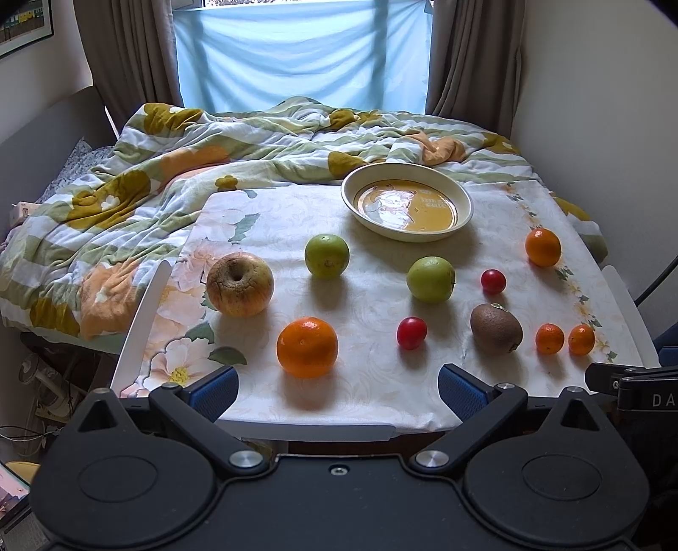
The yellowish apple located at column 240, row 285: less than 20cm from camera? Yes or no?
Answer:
no
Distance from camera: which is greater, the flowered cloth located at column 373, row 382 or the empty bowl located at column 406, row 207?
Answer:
empty bowl
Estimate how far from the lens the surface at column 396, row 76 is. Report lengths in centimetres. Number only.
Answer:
130.1
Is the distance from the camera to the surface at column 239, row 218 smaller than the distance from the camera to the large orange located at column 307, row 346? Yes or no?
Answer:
no
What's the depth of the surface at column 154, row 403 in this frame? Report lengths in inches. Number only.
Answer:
3.1
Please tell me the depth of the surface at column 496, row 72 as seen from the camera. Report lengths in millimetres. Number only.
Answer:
1081
